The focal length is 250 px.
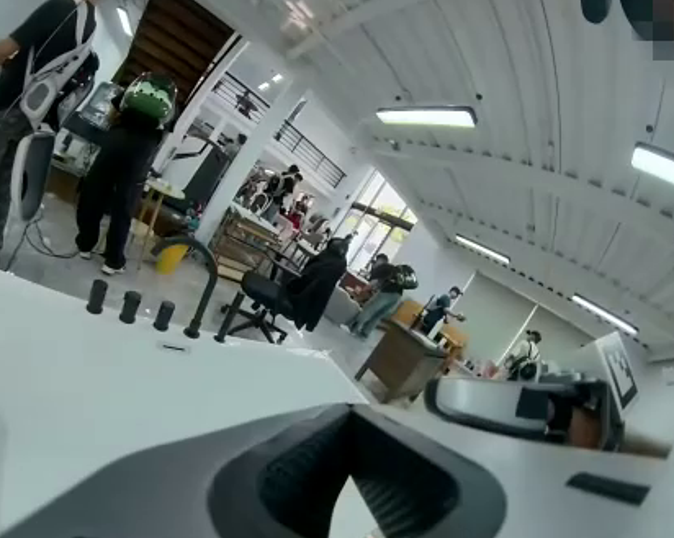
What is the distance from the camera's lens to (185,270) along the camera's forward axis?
206.6 centimetres

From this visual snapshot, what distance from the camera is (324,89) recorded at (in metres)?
2.66

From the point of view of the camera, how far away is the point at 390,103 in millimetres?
2415

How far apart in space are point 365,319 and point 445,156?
2.26 metres

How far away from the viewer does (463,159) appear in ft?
7.76

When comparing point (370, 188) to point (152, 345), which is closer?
point (152, 345)

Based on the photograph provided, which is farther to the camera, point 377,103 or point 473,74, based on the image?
point 377,103

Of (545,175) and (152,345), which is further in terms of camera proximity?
(545,175)

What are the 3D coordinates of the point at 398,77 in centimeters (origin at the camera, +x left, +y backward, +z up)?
(-55.6, -196.2, 179.2)

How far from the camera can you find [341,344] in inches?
107.60

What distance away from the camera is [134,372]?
0.44 meters

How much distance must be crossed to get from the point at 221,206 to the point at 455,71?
2579 mm

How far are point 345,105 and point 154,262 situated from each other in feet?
9.37

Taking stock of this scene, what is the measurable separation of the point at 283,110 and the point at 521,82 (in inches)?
92.78

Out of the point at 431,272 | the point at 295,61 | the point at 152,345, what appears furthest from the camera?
the point at 431,272

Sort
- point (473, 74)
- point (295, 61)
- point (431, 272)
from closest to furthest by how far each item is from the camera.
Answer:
point (473, 74) < point (295, 61) < point (431, 272)

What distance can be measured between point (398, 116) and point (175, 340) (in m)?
2.45

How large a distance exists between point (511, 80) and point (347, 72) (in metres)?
1.68

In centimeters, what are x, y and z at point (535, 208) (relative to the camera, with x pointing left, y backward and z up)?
(-228.1, -235.8, 73.5)

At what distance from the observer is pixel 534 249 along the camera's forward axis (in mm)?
3002

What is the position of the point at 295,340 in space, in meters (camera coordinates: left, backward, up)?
(0.384, -2.177, -0.657)

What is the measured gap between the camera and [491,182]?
254.6 centimetres

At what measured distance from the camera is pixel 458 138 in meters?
2.25
